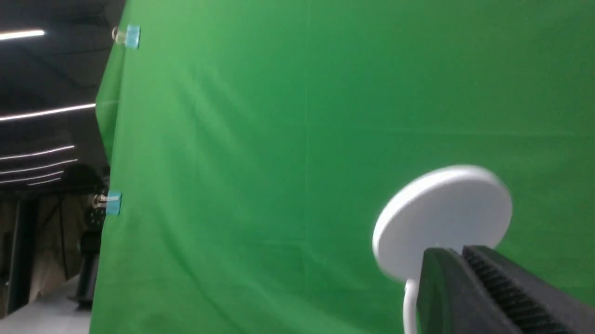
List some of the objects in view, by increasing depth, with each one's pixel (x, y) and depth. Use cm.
1. green cloth: [256, 149]; 67.9 cm
2. blue binder clip: [133, 34]; 70.1 cm

